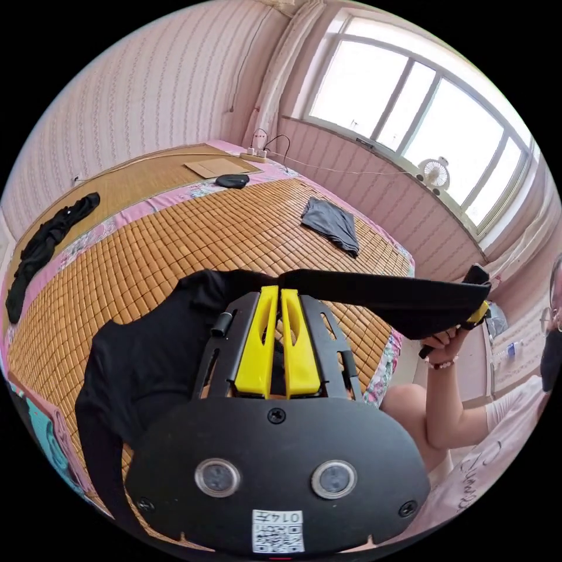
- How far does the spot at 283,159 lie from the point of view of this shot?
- about 136.1 cm
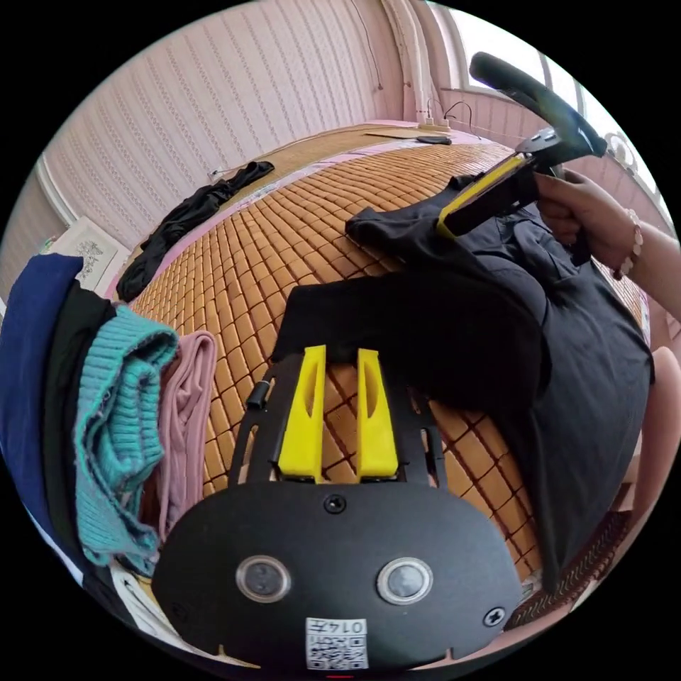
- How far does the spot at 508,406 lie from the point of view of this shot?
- about 11.8 cm
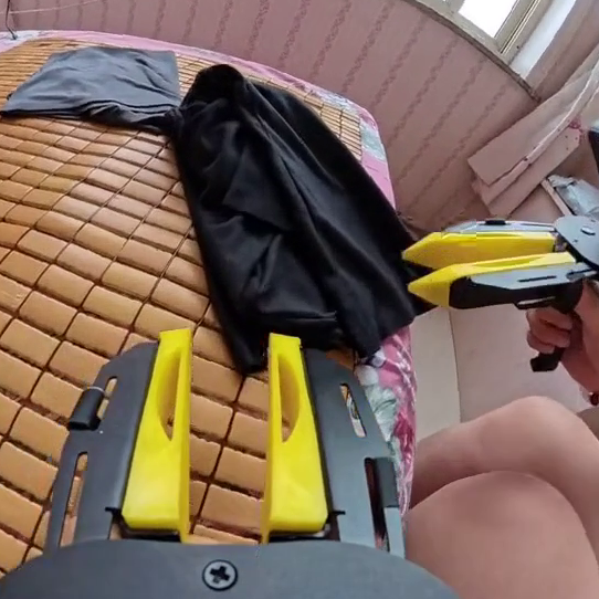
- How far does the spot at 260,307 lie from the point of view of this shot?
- about 20.0 cm
